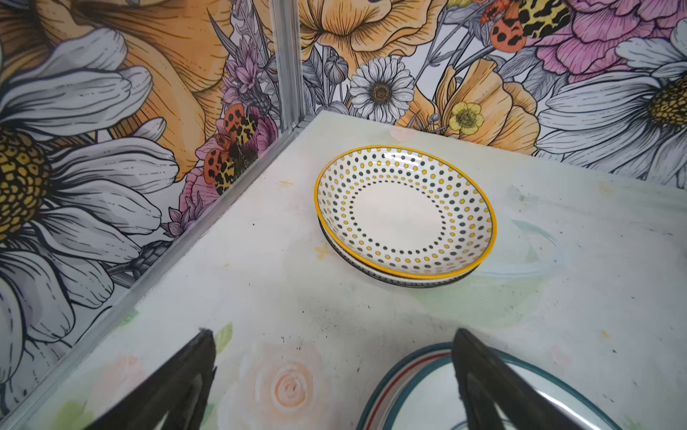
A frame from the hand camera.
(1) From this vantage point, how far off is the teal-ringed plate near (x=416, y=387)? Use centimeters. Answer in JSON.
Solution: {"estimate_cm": 17.4}
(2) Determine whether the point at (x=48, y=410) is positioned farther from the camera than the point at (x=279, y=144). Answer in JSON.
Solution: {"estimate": false}
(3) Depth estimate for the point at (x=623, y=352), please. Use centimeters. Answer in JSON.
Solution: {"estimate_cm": 22.9}
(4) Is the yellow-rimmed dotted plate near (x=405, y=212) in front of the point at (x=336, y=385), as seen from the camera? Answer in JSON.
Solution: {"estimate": false}
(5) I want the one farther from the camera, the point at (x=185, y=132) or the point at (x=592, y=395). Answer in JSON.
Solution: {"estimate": "point at (x=185, y=132)"}
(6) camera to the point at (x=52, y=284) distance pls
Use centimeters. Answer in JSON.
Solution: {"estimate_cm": 23.0}
